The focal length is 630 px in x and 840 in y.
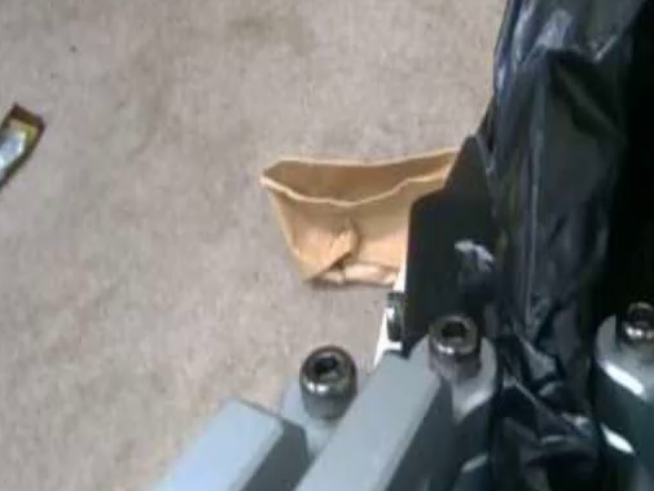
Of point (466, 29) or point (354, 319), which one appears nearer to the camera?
point (354, 319)

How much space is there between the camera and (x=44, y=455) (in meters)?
0.52

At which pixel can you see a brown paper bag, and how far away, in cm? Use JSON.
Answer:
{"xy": [354, 216], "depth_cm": 50.8}

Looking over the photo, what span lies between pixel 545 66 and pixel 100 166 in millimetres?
612

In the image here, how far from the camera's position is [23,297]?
23.65 inches

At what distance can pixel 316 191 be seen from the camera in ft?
1.68

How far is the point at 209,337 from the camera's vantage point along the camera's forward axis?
53.9 cm

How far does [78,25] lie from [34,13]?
68 millimetres

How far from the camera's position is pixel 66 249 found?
61.6 cm

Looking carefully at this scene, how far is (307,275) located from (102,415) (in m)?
0.17

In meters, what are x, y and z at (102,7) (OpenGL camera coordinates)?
(-0.267, 0.216, -0.784)

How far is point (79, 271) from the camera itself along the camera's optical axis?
60.2 cm

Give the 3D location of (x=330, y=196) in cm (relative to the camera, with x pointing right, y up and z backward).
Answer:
(0.4, 3.0, -50.9)

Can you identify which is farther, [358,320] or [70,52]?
[70,52]

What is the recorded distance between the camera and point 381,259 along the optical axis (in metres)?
0.52

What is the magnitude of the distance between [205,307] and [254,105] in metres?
0.18

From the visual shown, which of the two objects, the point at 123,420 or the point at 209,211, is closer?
the point at 123,420

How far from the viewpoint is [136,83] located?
0.71m
